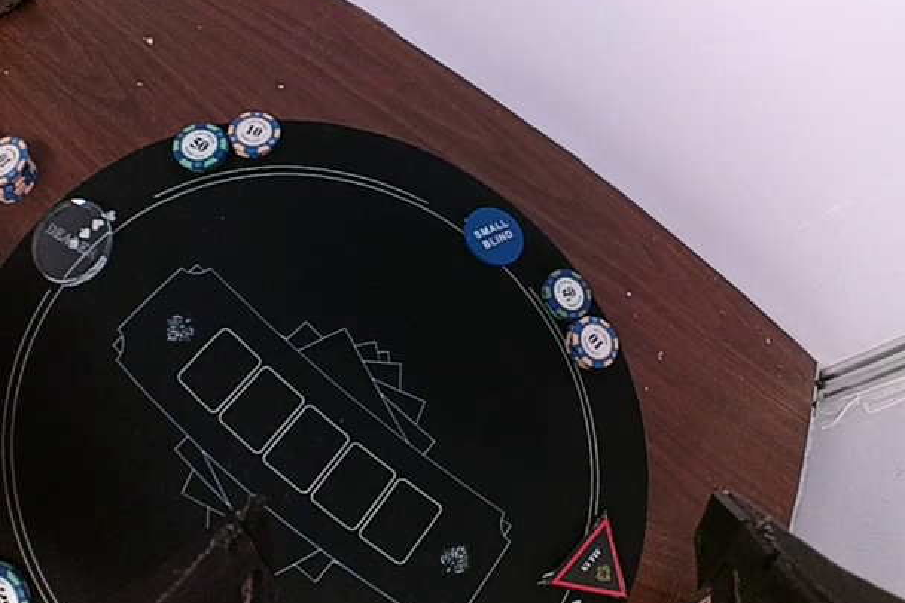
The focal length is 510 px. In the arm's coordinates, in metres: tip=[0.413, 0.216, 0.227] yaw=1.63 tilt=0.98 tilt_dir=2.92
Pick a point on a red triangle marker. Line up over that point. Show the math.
Red triangle marker: pixel (590, 569)
Where the gripper would land: (357, 524)
Error right in the picture ~ 0.151 m
Error up in the picture ~ -0.033 m
Picture right, in the arm's axes = (cos(yaw), sin(yaw)) = (cos(1.63), sin(1.63)) = (-0.059, 0.998)
Picture up, in the arm's axes = (-sin(yaw), cos(yaw)) = (-0.998, -0.059)
Move = error right * picture right + error up * picture up = 0.151 * (-0.059, 0.998) + (-0.033) * (-0.998, -0.059) = (0.024, 0.153) m
Goal = tip + move = (0.413, 0.216) + (0.024, 0.153) = (0.437, 0.369) m
Length of the move = sqrt(0.024**2 + 0.153**2) = 0.155 m
Lined up before moving (within 0.02 m)? 0.155 >= 0.02, so no
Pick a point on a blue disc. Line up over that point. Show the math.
Blue disc: pixel (494, 234)
Where the gripper would land: (357, 524)
Error right in the picture ~ 0.087 m
Error up in the picture ~ 0.212 m
Picture right, in the arm's axes = (cos(yaw), sin(yaw)) = (cos(1.63), sin(1.63)) = (-0.059, 0.998)
Picture up, in the arm's axes = (-sin(yaw), cos(yaw)) = (-0.998, -0.059)
Move = error right * picture right + error up * picture up = 0.087 * (-0.059, 0.998) + 0.212 * (-0.998, -0.059) = (-0.217, 0.074) m
Goal = tip + move = (0.413, 0.216) + (-0.217, 0.074) = (0.196, 0.290) m
Length of the move = sqrt((-0.217)**2 + 0.074**2) = 0.229 m
Lined up before moving (within 0.02 m)? 0.229 >= 0.02, so no
